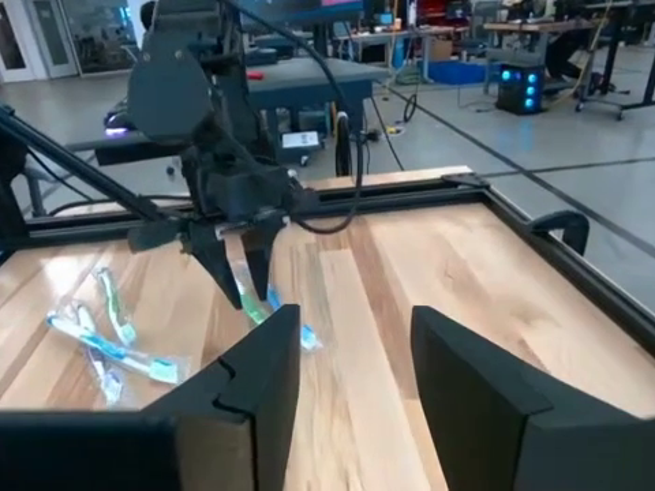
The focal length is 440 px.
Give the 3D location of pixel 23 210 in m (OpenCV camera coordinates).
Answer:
(-0.460, -0.053, 0.653)

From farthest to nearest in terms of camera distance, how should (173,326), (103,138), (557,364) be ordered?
(103,138)
(173,326)
(557,364)

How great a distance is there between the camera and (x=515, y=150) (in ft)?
11.652

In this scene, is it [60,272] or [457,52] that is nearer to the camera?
[60,272]

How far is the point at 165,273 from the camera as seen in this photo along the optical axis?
56.8 cm

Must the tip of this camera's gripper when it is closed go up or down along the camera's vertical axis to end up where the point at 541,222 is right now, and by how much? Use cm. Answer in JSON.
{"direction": "up", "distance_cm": 4.7}

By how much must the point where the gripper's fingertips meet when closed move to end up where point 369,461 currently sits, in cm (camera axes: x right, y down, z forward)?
(2.2, 13.5, 20.6)

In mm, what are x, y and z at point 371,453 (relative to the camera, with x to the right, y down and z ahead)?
(32, 151, 322)

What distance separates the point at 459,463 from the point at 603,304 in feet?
1.480

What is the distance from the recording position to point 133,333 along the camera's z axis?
1.482ft

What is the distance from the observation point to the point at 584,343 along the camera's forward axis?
1.348ft

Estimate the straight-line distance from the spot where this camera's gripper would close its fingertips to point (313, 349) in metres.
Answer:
0.324

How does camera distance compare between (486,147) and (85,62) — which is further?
(85,62)

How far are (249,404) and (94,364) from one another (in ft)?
1.379

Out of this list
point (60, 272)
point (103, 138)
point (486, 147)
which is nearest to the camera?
point (60, 272)

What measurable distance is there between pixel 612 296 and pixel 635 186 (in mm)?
2910

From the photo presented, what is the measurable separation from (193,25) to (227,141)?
0.113m

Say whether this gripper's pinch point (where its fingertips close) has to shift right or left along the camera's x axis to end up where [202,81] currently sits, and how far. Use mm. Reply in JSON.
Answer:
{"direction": "left", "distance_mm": 100}

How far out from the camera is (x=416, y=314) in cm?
10.3

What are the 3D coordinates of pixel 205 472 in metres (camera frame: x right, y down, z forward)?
(-0.012, 0.021, 0.041)

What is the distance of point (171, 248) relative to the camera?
0.625 m

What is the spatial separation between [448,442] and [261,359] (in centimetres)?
3.9

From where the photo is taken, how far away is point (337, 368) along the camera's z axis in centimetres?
39.9

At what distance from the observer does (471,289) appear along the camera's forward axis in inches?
19.50

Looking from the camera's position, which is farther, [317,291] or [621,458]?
[317,291]

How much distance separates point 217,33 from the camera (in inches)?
15.21

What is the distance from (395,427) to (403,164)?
10.566 feet
